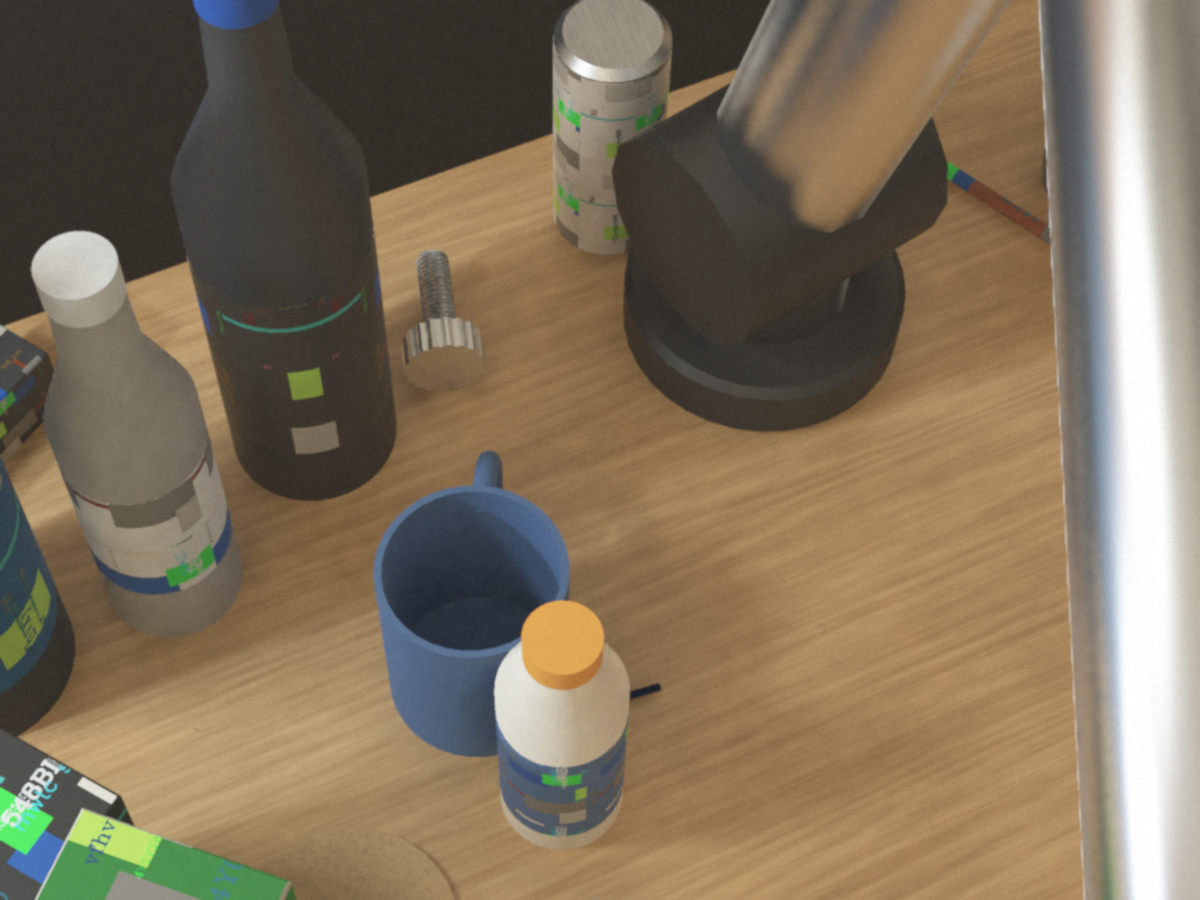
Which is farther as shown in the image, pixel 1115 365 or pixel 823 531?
pixel 823 531

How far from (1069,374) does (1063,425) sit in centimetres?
1.3

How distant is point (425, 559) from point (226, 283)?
14.7 cm

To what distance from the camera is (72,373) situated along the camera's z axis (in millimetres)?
772

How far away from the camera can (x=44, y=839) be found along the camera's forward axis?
2.334 feet

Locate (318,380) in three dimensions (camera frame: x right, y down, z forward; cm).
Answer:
(-11.8, -2.9, 87.5)

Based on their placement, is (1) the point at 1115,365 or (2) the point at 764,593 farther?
(2) the point at 764,593

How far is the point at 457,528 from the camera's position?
2.862ft

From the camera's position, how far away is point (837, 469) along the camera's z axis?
0.970m

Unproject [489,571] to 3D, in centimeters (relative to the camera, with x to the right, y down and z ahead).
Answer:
(-4.8, 5.3, 90.6)

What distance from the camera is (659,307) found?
0.973 meters

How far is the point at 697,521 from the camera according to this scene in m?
0.954

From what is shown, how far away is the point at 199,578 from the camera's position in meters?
0.886

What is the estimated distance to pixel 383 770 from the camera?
887 mm

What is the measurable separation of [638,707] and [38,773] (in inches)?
10.92

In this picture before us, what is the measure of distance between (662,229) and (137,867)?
0.392 metres

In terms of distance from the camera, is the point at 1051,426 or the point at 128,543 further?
the point at 1051,426
